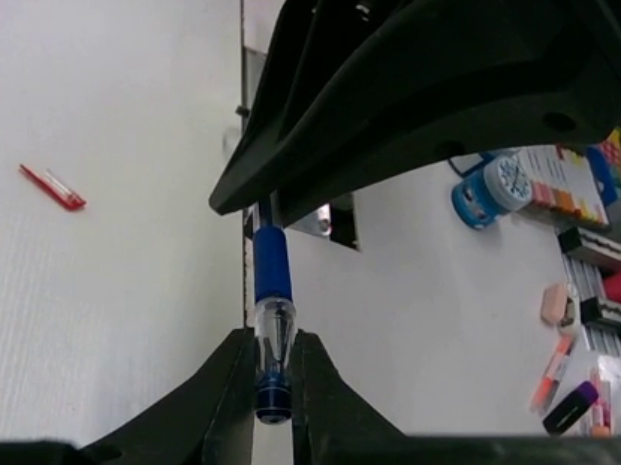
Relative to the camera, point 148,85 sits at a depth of fifty-two centimetres.
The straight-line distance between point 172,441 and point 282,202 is twelve centimetres.
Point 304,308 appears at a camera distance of fifty-one centimetres.
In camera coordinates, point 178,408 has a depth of nine centimetres.
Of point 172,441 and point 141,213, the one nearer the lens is point 172,441.
